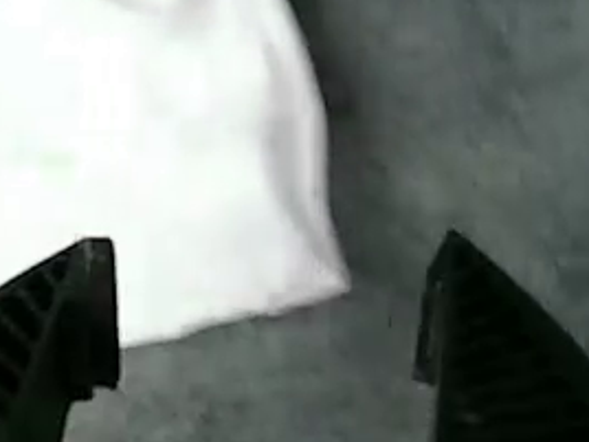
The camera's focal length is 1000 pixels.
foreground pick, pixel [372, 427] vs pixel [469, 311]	Pixel [469, 311].
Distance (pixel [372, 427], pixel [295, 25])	108 mm.
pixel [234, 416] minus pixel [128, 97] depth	40 mm.
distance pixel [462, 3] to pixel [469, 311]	129 mm.
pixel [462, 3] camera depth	232 mm.
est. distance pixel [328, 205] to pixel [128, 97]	56 mm.
